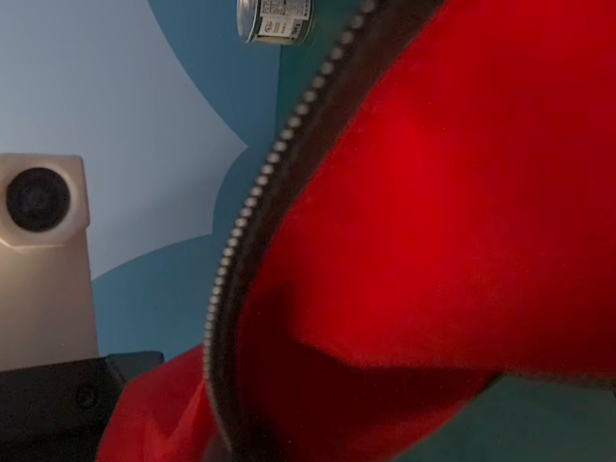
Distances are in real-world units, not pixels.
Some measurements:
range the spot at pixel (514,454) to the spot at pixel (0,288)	0.275 m
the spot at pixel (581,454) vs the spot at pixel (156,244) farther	the spot at pixel (156,244)
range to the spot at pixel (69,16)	0.550 m
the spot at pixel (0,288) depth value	0.153 m
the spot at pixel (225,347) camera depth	0.080 m
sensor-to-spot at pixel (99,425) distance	0.157 m
